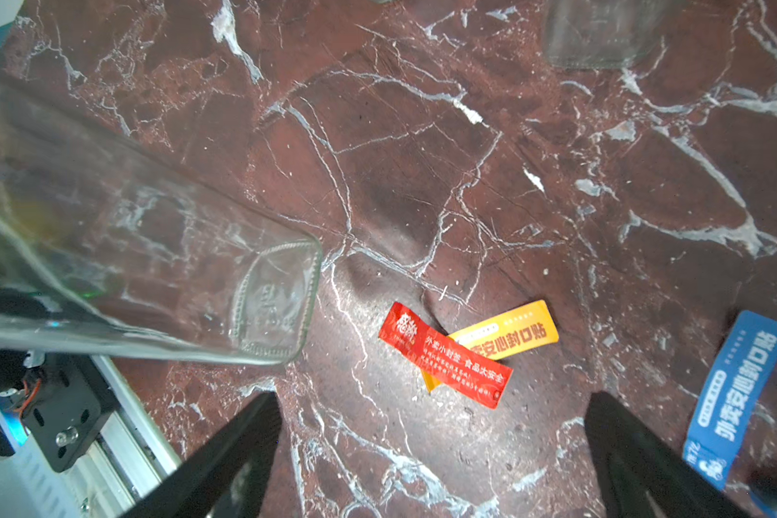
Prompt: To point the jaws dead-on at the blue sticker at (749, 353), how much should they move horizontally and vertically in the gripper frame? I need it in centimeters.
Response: 14.8 cm to the right and 3.0 cm down

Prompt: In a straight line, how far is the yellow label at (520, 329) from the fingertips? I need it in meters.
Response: 0.097 m

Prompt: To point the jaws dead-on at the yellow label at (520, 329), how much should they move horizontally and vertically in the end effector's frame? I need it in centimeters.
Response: 4.9 cm to the right and 4.0 cm down

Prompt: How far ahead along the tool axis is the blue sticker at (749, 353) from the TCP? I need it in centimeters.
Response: 4.9 cm

